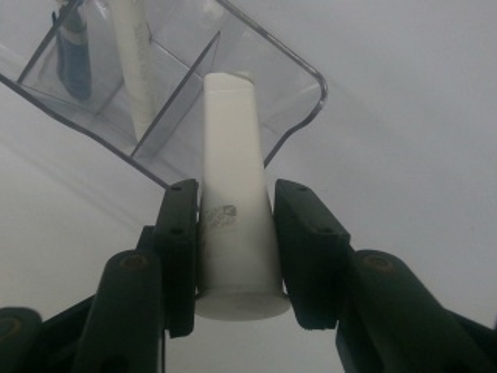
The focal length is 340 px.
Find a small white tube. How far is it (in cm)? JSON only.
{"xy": [135, 55], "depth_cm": 12.9}
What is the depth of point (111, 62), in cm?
20.3
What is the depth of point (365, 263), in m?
0.069
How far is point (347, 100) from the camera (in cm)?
21.3
